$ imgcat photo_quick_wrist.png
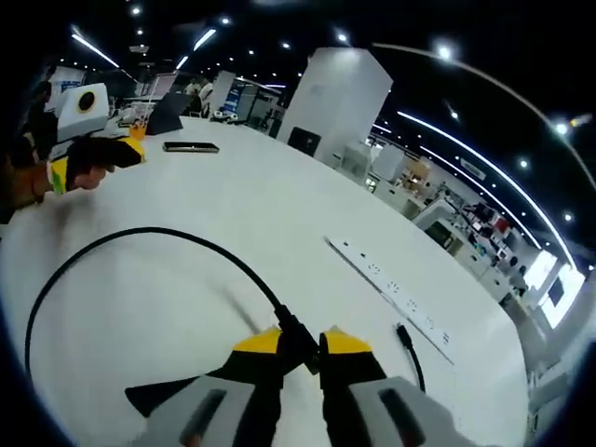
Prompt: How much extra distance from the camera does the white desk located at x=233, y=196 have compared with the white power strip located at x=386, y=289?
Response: Around 0.060 metres, I think.

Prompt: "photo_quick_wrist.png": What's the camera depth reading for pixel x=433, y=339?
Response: Maybe 0.203 metres.

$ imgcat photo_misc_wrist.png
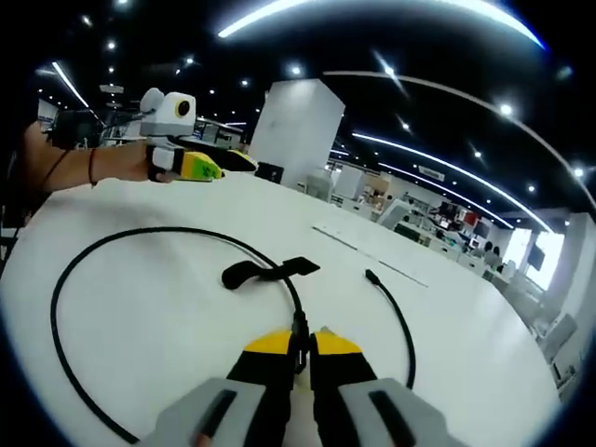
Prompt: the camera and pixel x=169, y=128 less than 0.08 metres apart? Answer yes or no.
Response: no

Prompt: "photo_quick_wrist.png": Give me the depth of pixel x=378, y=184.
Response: It's 2.058 metres away.

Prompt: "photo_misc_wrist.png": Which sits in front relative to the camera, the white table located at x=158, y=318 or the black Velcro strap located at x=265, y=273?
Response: The white table is closer.

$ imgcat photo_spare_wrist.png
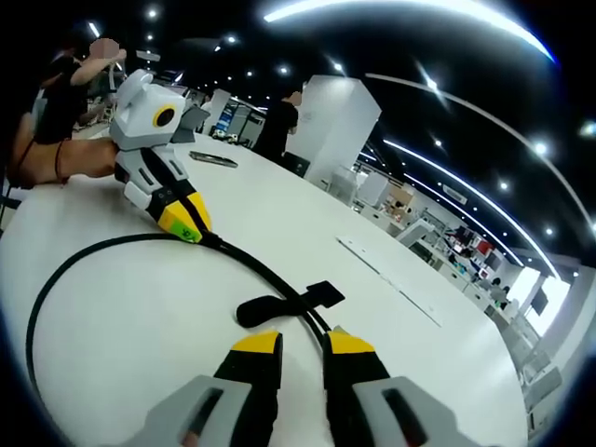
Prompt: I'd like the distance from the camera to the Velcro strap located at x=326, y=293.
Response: 0.218 metres from the camera.

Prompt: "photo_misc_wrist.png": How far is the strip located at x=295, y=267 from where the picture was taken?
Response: It's about 0.240 metres away.

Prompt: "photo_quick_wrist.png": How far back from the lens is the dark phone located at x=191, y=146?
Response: Roughly 0.446 metres from the viewpoint.

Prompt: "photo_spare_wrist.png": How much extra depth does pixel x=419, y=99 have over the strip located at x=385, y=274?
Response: Roughly 1.746 metres.

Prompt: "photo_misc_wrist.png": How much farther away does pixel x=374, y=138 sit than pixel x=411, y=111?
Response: 1.802 metres more distance.

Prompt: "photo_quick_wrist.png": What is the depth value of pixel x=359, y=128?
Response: 2.649 metres, roughly.

